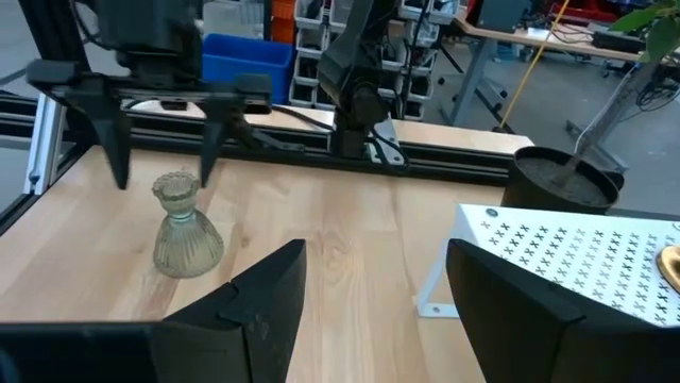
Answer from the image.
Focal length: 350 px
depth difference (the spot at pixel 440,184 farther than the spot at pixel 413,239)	99 mm.
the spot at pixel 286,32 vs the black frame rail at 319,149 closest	The black frame rail at 319,149.
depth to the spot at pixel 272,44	2130 mm.
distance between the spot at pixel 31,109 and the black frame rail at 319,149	412 mm.
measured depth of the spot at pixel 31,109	484 mm.
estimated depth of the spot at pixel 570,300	66 mm.
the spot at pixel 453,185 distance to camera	525 mm.
